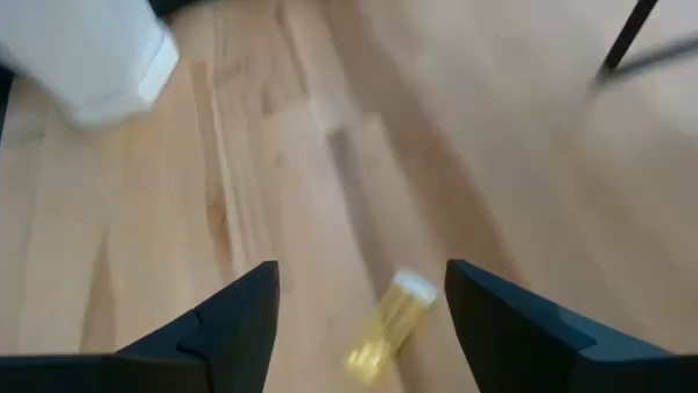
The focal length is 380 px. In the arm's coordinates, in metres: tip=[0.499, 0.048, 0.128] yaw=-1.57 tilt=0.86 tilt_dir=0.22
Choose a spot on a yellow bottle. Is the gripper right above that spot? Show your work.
Yellow bottle: pixel (389, 325)
Spot straight below the gripper: (403, 339)
Error right in the picture ~ -0.007 m
Error up in the picture ~ 0.008 m
Picture right, in the arm's axes = (cos(yaw), sin(yaw)) = (cos(-1.57), sin(-1.57)) = (0.001, -1.000)
Picture up, in the arm's axes = (-sin(yaw), cos(yaw)) = (1.000, 0.001)
Move = error right * picture right + error up * picture up = -0.007 * (0.001, -1.000) + 0.008 * (1.000, 0.001) = (0.008, 0.007) m
Goal = tip + move = (0.499, 0.048) + (0.008, 0.007) = (0.507, 0.055) m
Distance to move = sqrt(0.008**2 + 0.007**2) = 0.011 m
Lined up (within 0.02 m)? 0.011 < 0.02, so yes
